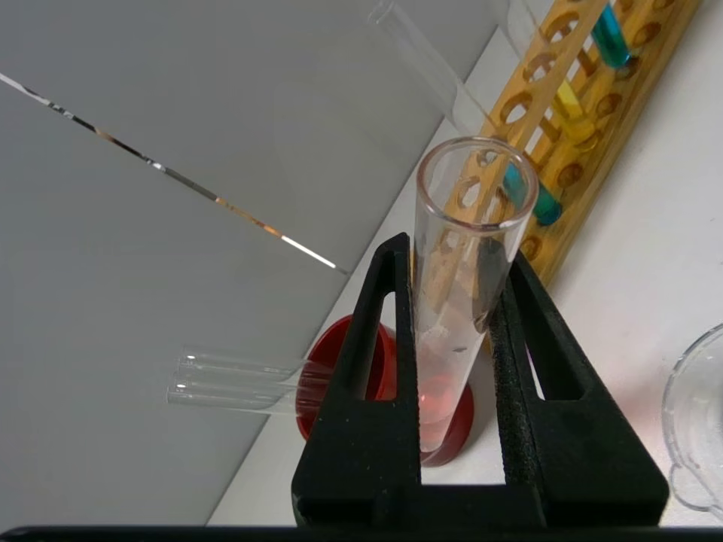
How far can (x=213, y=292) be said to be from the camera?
1.428ft

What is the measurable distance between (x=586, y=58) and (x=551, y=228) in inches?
5.38

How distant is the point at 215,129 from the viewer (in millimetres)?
397

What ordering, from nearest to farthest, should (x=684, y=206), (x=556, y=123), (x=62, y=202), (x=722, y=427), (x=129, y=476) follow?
(x=722, y=427), (x=684, y=206), (x=556, y=123), (x=62, y=202), (x=129, y=476)

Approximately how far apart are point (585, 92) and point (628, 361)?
204 millimetres

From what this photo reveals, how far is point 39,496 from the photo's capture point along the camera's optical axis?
416mm

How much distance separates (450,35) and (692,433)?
41.3cm

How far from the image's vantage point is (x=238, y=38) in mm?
385

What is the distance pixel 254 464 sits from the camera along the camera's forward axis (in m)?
0.49

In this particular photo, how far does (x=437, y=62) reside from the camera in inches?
18.10

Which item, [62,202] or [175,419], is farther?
[175,419]

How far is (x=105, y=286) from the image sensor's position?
392 millimetres

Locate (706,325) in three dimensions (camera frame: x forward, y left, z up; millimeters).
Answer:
(230, -174, -28)

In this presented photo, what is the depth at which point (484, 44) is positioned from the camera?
49.9 cm

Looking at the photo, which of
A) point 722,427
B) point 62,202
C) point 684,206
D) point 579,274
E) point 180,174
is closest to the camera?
point 722,427

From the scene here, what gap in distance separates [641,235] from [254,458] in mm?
403

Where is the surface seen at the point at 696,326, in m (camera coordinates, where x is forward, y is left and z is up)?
(0.233, -0.171, -0.028)

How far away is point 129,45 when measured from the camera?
354 mm

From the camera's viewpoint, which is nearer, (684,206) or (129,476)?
(684,206)

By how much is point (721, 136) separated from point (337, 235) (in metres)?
0.32

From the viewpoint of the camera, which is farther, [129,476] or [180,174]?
[129,476]

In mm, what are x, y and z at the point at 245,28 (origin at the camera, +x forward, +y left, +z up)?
(386, 90, 190)

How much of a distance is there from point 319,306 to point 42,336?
0.23 metres
